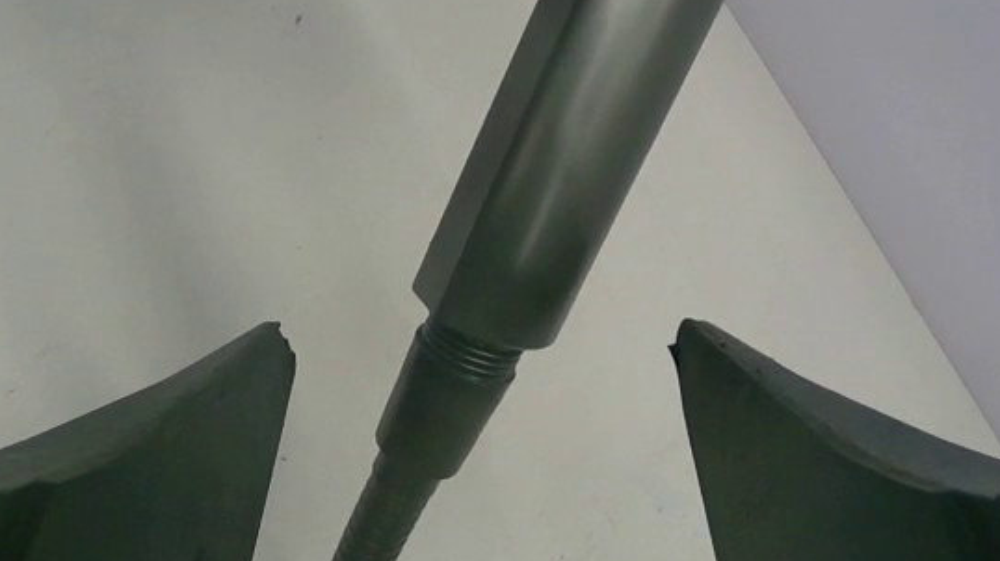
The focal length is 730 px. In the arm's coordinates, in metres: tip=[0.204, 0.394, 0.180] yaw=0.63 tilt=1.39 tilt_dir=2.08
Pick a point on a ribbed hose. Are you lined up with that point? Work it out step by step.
Ribbed hose: pixel (396, 496)
Spot straight below the gripper: (484, 336)
Error right in the image ~ -0.005 m
Error up in the image ~ -0.029 m
Image right, in the arm's axes = (cos(yaw), sin(yaw)) = (cos(0.63), sin(0.63)) = (0.808, 0.589)
Image up, in the arm's axes = (-sin(yaw), cos(yaw)) = (-0.589, 0.808)
Move = error right * image right + error up * image up = -0.005 * (0.808, 0.589) + (-0.029) * (-0.589, 0.808) = (0.013, -0.026) m
Goal = tip + move = (0.204, 0.394) + (0.013, -0.026) = (0.217, 0.368) m
Distance to move = sqrt(0.013**2 + (-0.026)**2) = 0.029 m
Lined up (within 0.02 m)? 0.029 >= 0.02, so no
